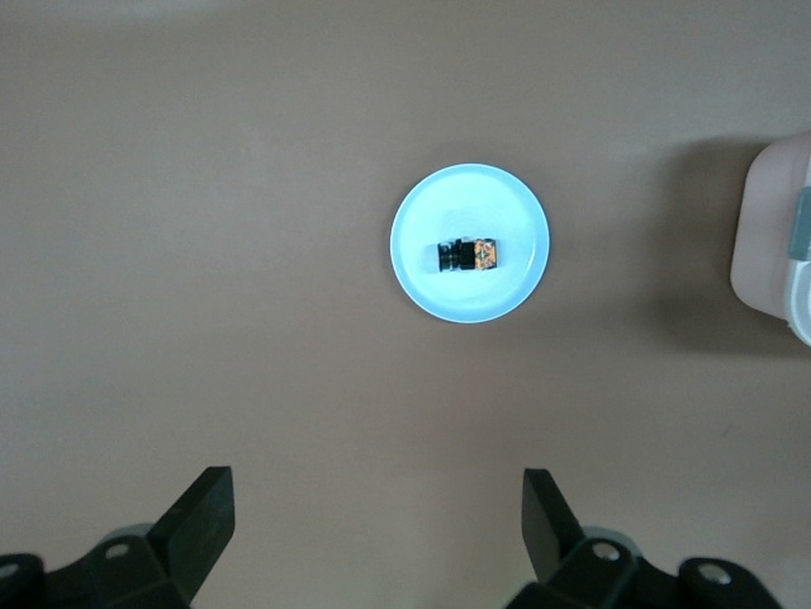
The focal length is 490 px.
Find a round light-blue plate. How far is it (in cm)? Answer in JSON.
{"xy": [463, 202], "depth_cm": 57.9}
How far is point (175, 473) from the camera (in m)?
0.666
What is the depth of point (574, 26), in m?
0.546
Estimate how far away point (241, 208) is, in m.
0.597
